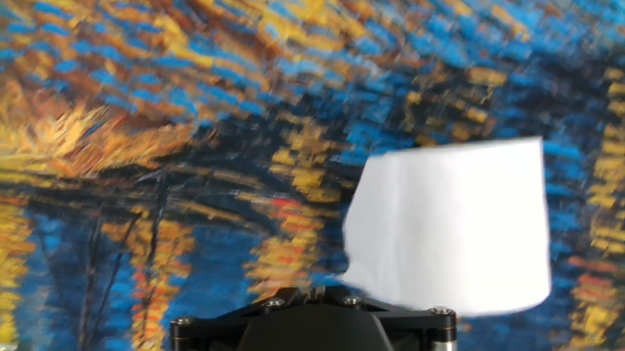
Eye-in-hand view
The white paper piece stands 105 millimeters high.
